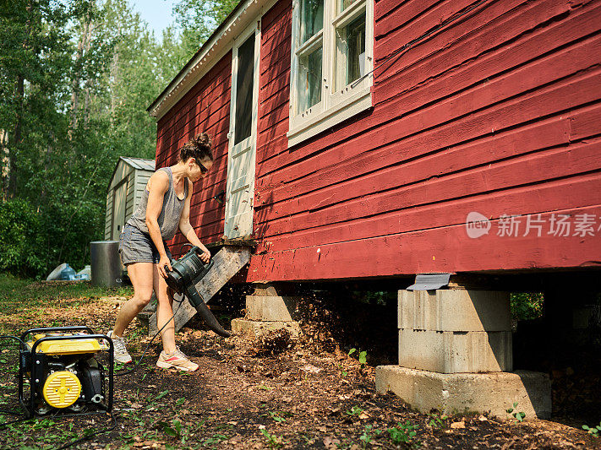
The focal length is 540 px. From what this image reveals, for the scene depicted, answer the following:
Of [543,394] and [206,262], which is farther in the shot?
[206,262]

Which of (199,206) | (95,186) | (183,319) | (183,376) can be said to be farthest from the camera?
(95,186)

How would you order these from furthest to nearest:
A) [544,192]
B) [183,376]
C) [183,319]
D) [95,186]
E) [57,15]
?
[95,186], [57,15], [183,319], [183,376], [544,192]

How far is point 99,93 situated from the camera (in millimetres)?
36573

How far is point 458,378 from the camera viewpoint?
3.51m

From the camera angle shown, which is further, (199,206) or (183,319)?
(199,206)

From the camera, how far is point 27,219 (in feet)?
72.6

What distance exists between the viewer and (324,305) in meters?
6.61

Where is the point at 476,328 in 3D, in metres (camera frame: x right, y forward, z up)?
(1.22, 3.71, -0.72)

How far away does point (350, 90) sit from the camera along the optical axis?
5266 mm

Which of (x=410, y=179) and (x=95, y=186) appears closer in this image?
(x=410, y=179)

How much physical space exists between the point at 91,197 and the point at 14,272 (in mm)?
8421

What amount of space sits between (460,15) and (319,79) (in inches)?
87.8

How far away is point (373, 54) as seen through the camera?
16.2 ft

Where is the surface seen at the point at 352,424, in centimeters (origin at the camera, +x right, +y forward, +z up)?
(34, 349, -129)

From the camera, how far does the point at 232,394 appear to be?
14.2 ft

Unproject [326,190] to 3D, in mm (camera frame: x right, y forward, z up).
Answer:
(272, 5569, 358)

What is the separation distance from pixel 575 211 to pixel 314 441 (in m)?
2.01

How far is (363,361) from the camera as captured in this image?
520 cm

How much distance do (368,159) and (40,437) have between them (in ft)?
10.7

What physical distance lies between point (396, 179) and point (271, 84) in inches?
126

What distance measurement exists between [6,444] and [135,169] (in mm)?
15639

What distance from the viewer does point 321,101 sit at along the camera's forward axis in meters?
5.71
